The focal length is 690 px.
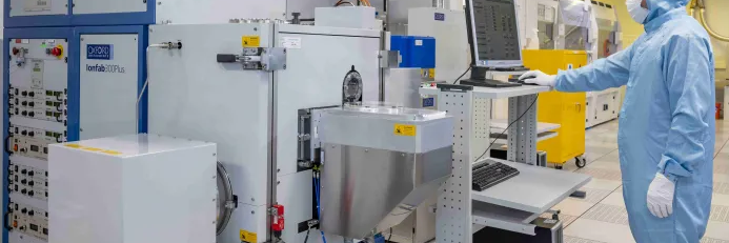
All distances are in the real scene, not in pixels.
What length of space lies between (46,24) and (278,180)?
1.20m

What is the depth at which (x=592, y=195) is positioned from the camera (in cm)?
542

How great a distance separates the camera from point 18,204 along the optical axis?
106 inches

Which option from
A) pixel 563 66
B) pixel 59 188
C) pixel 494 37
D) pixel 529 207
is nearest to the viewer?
pixel 59 188

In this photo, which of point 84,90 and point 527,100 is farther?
point 527,100

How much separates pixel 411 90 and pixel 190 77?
6.00ft

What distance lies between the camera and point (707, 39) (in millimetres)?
2289

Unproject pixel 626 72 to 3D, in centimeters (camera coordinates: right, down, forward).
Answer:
(98, -18, 258)

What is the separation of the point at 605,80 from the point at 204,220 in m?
1.60

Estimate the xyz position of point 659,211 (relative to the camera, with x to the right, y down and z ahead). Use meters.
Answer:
(0.95, 0.29, 2.22)

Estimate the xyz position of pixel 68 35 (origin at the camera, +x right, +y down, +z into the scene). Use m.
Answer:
(-1.06, -0.31, 2.44)

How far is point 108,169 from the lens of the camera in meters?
1.73

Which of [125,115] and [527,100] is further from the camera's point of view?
[527,100]

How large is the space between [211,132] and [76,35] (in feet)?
2.48

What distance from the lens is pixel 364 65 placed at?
7.49ft

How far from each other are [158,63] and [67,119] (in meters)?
0.58

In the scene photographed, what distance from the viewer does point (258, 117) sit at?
6.23 ft

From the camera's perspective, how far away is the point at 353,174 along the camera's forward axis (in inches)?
77.0

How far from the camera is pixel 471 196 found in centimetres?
229

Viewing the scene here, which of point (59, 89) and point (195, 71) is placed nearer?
point (195, 71)

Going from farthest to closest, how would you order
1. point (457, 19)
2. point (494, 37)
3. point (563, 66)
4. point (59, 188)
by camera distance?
point (563, 66), point (457, 19), point (494, 37), point (59, 188)

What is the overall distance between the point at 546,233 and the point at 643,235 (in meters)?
0.36

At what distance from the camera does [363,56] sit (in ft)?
7.45
